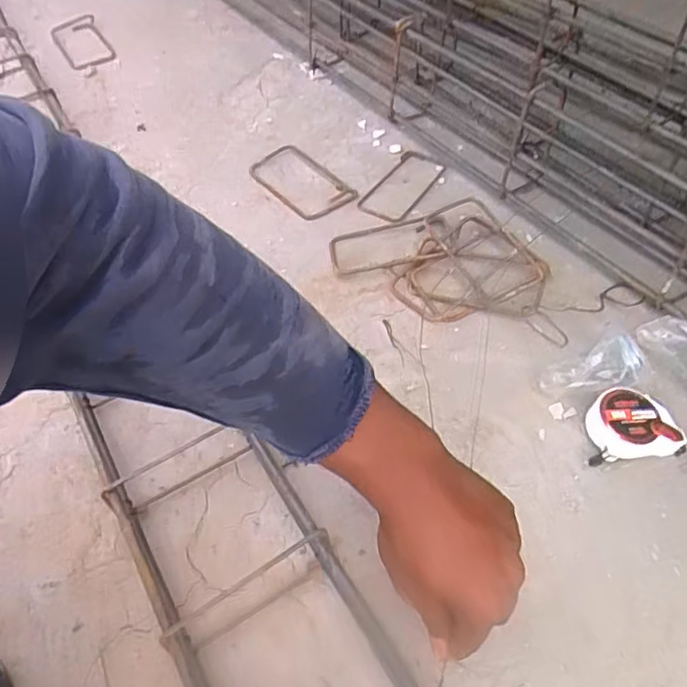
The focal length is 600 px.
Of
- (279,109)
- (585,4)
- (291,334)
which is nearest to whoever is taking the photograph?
(291,334)

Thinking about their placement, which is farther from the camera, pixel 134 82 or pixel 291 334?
pixel 134 82

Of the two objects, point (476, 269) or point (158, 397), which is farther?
point (476, 269)

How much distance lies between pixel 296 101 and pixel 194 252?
80.9 cm

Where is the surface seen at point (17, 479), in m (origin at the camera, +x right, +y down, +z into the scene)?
(-0.322, 0.134, 0.590)

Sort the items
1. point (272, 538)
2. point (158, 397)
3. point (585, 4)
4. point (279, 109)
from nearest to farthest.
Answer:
1. point (158, 397)
2. point (272, 538)
3. point (585, 4)
4. point (279, 109)

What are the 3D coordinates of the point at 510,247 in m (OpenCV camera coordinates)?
(0.205, -0.117, 0.732)

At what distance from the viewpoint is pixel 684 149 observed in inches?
26.06

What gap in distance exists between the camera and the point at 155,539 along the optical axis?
1.784ft

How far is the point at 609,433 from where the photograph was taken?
1.837 ft

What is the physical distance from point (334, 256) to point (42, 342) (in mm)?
510

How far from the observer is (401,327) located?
687mm

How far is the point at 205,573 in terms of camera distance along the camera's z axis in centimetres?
53.0

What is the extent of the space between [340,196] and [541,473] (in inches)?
17.93

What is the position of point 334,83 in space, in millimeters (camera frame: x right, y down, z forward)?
(-15, -444, 1020)

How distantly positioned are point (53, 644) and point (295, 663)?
20.3cm

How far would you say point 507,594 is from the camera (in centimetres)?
37.9

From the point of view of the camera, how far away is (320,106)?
38.78 inches

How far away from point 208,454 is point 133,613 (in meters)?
0.15

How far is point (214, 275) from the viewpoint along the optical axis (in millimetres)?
284

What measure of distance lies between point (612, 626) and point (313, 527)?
0.841 ft

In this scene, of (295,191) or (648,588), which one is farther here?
(295,191)

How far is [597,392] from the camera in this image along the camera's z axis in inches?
23.08
